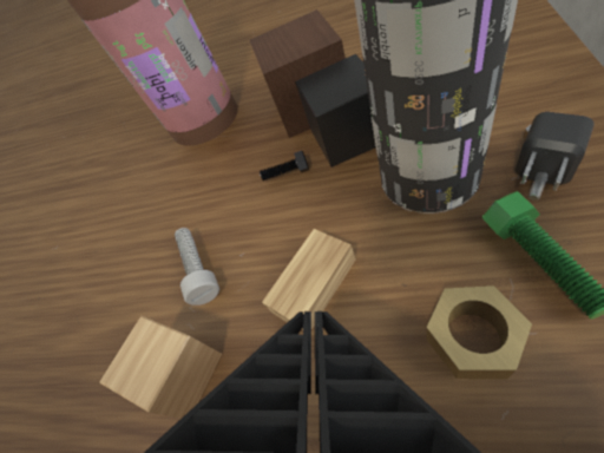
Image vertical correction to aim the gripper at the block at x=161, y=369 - Down.
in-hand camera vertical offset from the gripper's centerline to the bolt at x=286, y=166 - 0.036 m up.
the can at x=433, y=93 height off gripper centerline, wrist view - 0.075 m up.
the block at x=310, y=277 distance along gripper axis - 0.046 m.
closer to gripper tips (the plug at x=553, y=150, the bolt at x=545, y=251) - The bolt.
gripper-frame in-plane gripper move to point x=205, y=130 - 0.087 m left and 0.057 m up.
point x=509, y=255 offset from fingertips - 0.092 m right, 0.005 m up and 0.047 m forward.
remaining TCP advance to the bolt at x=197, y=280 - 0.058 m.
